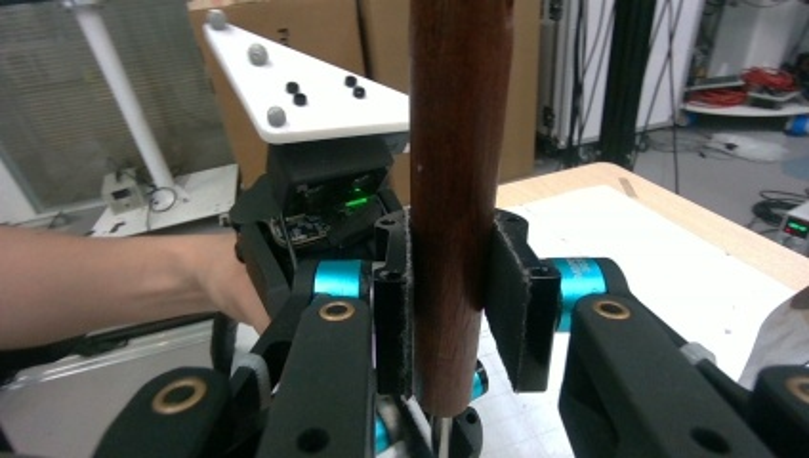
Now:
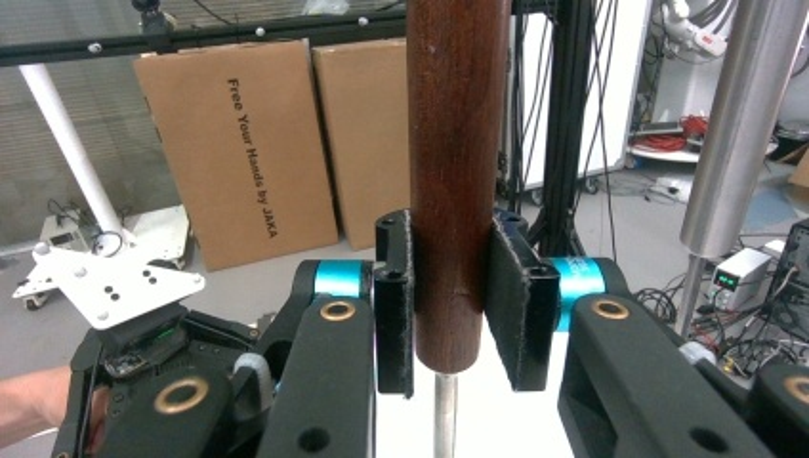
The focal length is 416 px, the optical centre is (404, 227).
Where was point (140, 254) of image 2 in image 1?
[192, 209]
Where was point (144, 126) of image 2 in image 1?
[191, 89]
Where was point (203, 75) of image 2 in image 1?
[254, 25]
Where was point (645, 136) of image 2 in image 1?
[701, 91]
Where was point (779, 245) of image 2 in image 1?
out of view
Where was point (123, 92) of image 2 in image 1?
[171, 54]
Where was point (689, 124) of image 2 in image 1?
[751, 77]
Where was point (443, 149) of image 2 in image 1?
moved
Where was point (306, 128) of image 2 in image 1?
hidden
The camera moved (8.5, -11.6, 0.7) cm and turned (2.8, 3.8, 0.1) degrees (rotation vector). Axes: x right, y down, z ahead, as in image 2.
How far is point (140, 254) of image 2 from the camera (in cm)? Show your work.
Same point in image 1: (192, 209)
Lens distortion: small
Without the rotation = (192, 209) rotated by (-2.8, -3.8, -0.1) degrees = (156, 229)
Disparity in y = 229 − 254 = -25 px
Pixels from centre = 229 − 227 = 2 px
Depth = (focal length × move down − pixels from centre × move ahead) ÷ disparity = (416 × (-11.6) − 2 × 0.7) ÷ (-25) = (-4825.6 − 1.4) ÷ (-25) = -4827 ÷ (-25) = 193.1 cm
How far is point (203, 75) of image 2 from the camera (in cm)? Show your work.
Same point in image 1: (254, 25)
Lens distortion: small
Without the rotation = (254, 25) rotated by (-2.8, -3.8, -0.1) degrees = (225, 45)
Disparity in y = 45 − 75 = -30 px
Pixels from centre = 45 − 227 = -182 px
Depth = (focal length × move down − pixels from centre × move ahead) ÷ disparity = (416 × (-11.6) − (-182) × 0.7) ÷ (-30) = (-4825.6 − (-127.4)) ÷ (-30) = -4698.2 ÷ (-30) = 156.6 cm
